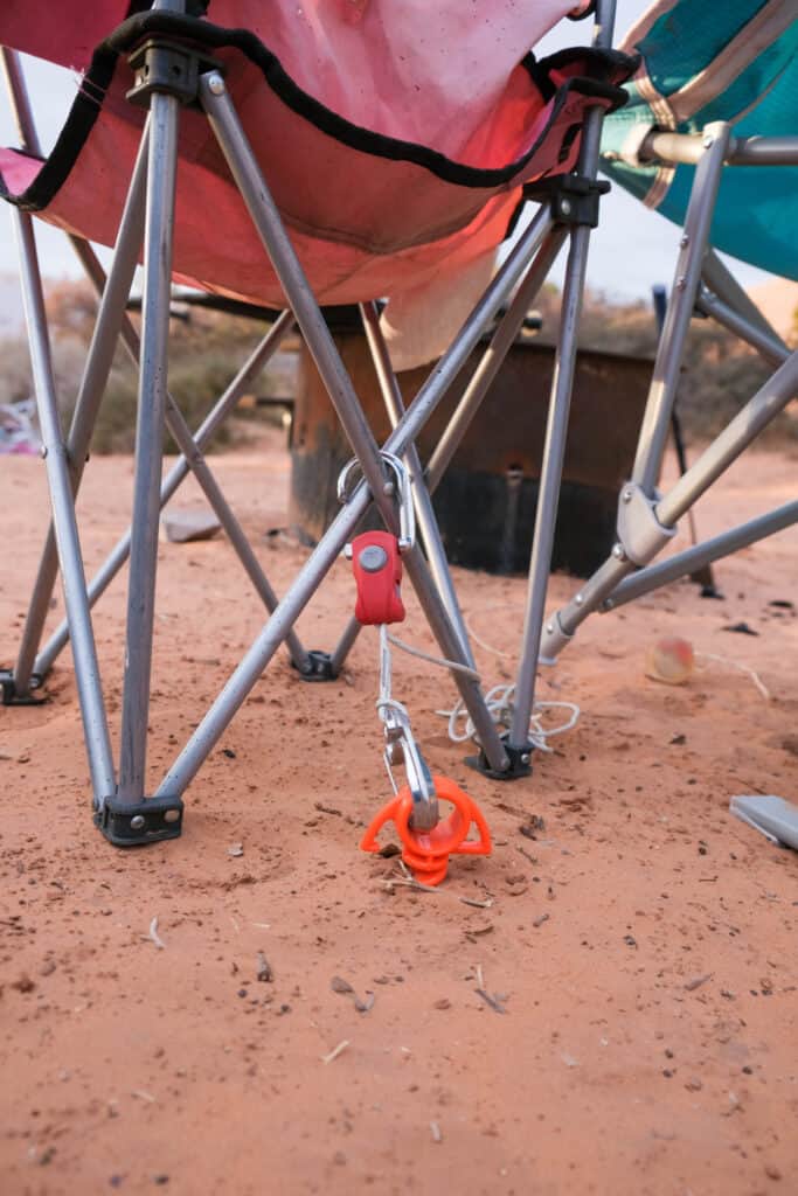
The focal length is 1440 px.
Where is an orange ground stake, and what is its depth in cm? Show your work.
Position in the image: (436, 840)
Opposite edges: (361, 839), (487, 828)
Span in pixels = √((487 - 361)² + (839 - 828)²) = 126 px
Real span ≈ 7.5 cm
Depth = focal length × real span / span in pixels = 1440 × 7.5 / 126 = 85.7 cm
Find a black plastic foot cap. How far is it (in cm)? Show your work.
Position in the image: (140, 820)
Opposite edges: (95, 824), (182, 816)
Span in pixels = √((182 - 95)² + (824 - 816)²) = 87 px
Real span ≈ 5.2 cm
Depth = focal length × real span / span in pixels = 1440 × 5.2 / 87 = 86.1 cm
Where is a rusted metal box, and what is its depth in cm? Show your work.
Position in the image: (487, 454)
Opposite edges: (293, 444), (631, 458)
Span in pixels = √((631 - 293)² + (458 - 444)²) = 338 px
Real span ≈ 47.4 cm
Depth = focal length × real span / span in pixels = 1440 × 47.4 / 338 = 201.9 cm
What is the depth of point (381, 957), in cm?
78.1
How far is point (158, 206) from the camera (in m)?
0.823
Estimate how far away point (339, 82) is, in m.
0.878
